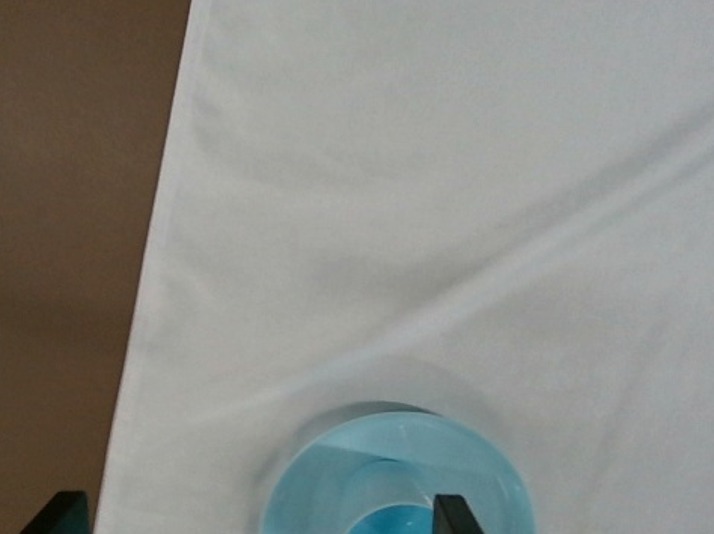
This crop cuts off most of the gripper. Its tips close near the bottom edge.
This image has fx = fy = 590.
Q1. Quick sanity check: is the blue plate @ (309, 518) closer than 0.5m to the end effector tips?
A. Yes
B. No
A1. A. Yes

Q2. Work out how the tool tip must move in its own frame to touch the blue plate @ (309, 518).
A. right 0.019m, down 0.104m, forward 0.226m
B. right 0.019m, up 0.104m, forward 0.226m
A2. A. right 0.019m, down 0.104m, forward 0.226m

